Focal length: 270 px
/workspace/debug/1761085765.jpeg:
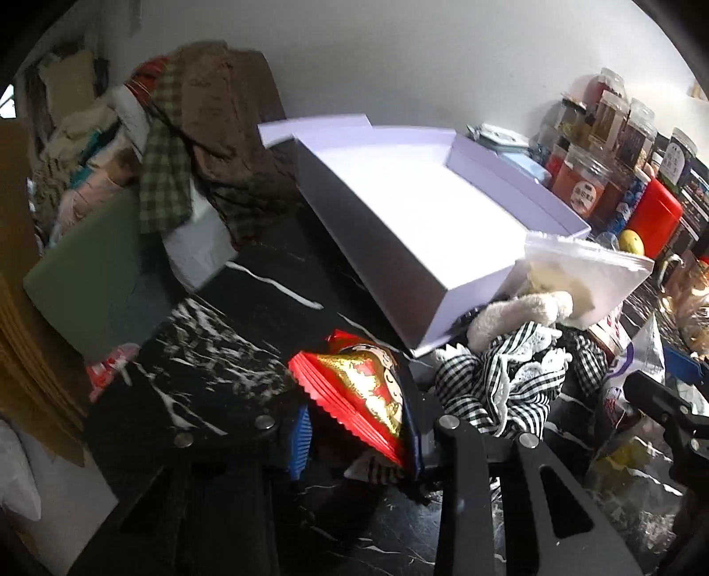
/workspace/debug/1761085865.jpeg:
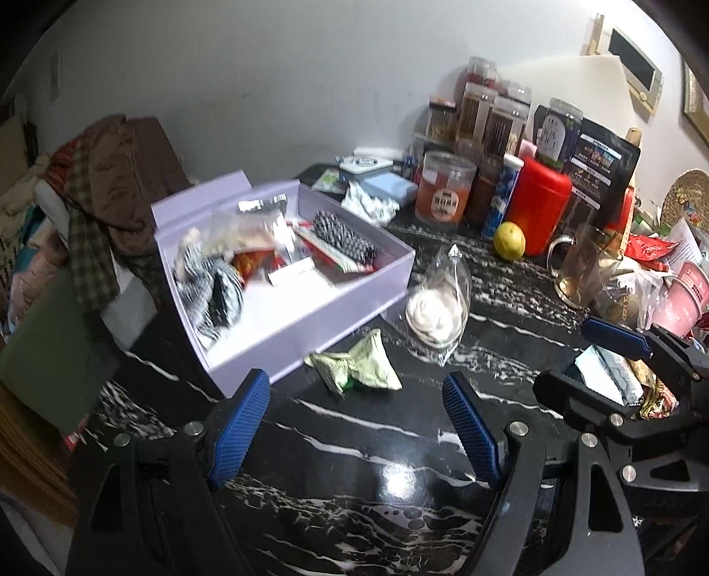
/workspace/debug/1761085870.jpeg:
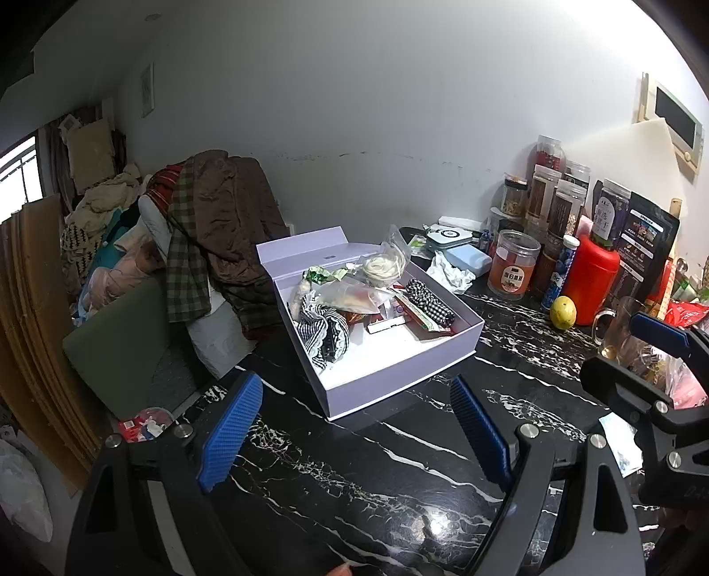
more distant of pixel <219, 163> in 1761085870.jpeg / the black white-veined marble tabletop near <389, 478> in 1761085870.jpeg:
Pixel <219, 163> in 1761085870.jpeg.
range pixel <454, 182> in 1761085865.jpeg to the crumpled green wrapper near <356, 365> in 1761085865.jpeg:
299mm.
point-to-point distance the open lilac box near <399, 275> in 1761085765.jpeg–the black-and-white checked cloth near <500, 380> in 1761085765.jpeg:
77mm.
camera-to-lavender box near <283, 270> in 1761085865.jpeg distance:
302mm.
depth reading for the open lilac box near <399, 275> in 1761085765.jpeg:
145mm.
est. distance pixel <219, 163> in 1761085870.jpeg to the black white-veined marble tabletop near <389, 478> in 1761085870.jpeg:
883mm.
